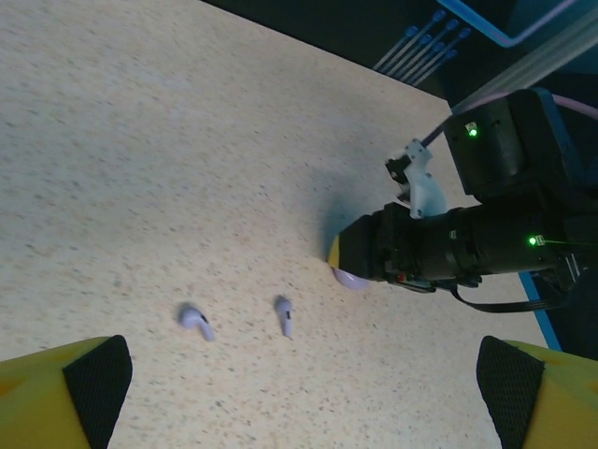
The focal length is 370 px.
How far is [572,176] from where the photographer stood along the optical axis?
23.3 cm

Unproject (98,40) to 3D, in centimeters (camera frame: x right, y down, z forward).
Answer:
(-18.9, -17.3, 34.0)

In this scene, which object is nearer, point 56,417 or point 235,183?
point 56,417

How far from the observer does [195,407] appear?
0.265 m

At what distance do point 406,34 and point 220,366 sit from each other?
21.70 inches

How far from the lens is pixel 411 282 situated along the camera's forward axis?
0.321 meters

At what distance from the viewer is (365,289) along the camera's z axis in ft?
1.346

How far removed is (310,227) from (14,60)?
0.297 m

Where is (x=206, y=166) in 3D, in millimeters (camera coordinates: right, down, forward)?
(-89, -55, 353)

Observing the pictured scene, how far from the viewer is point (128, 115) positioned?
0.327m

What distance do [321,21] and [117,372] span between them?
0.541m

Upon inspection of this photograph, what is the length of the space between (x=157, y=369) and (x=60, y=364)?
20.5 centimetres

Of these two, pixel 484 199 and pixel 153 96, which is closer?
pixel 484 199

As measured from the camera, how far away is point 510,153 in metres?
0.245

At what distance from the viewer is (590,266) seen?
221mm

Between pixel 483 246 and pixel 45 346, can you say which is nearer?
pixel 45 346

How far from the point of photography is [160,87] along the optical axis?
1.177 ft
